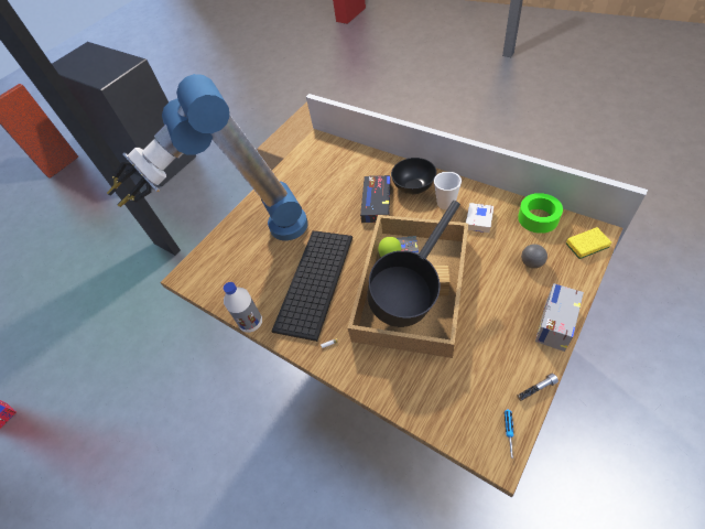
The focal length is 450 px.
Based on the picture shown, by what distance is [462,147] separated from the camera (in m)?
1.40

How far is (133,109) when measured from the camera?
8.057 ft

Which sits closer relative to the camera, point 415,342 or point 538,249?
point 415,342

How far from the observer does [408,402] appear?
41.87 inches

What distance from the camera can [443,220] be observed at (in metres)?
1.11

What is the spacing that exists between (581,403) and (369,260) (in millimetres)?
1114

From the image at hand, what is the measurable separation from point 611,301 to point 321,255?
139.3cm

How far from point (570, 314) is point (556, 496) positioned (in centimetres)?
87.0

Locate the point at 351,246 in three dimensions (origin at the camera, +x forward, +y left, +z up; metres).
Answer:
(1.366, 0.002, 0.055)

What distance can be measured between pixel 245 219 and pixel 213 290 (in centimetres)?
27.9

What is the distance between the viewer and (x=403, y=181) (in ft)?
4.91

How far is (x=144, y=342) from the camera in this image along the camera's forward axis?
214.6 centimetres

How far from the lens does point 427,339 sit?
1.07 metres

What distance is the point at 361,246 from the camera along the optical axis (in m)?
1.36

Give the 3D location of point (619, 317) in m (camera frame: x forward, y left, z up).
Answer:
(1.922, -1.138, -0.228)

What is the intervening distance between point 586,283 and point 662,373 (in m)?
0.91

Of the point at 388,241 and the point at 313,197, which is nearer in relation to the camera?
the point at 388,241

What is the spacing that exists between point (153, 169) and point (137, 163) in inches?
1.74

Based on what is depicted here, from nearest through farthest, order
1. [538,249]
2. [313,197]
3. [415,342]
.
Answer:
1. [415,342]
2. [538,249]
3. [313,197]

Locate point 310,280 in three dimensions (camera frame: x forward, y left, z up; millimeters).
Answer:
(1289, 121, -46)

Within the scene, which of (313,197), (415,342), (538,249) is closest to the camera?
(415,342)

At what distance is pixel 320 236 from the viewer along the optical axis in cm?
138.3
